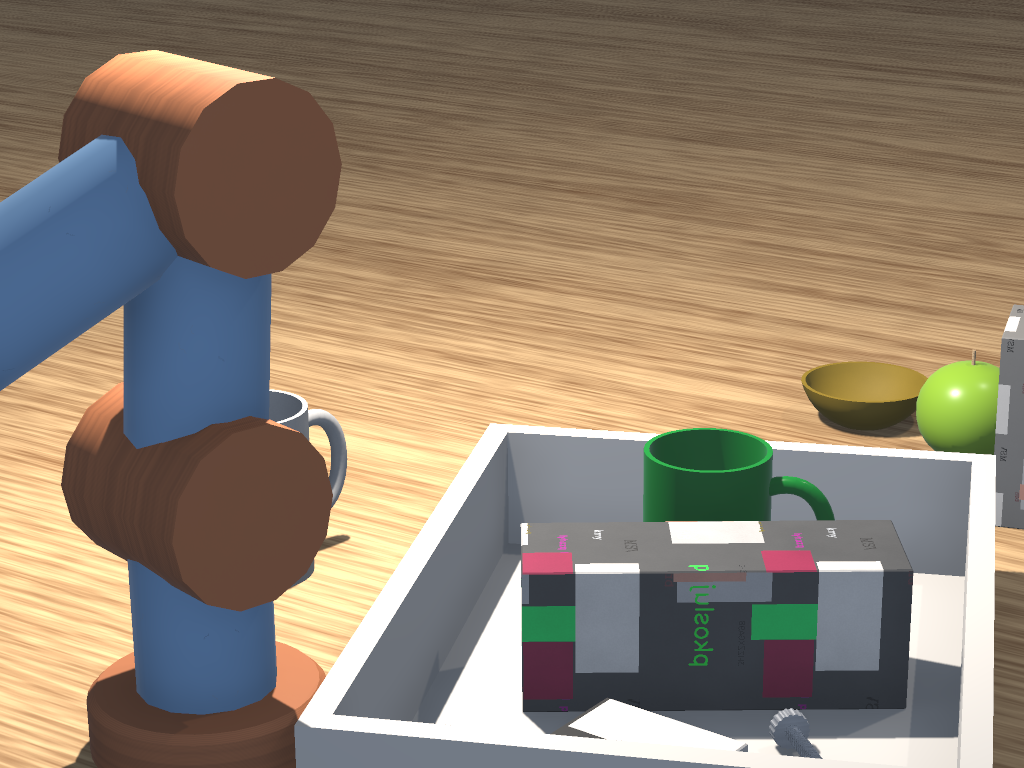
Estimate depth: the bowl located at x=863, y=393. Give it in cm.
158.7 cm
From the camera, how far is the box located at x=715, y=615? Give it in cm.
111.9 cm
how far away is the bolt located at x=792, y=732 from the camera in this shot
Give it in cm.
108.6 cm
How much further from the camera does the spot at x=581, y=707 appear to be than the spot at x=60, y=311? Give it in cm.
16.2 cm
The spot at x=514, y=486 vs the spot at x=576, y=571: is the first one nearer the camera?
No
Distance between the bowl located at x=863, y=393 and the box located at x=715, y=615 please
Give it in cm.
50.4 cm
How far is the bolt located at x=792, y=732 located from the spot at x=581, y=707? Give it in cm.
11.3 cm
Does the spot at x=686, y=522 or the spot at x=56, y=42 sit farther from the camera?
The spot at x=56, y=42
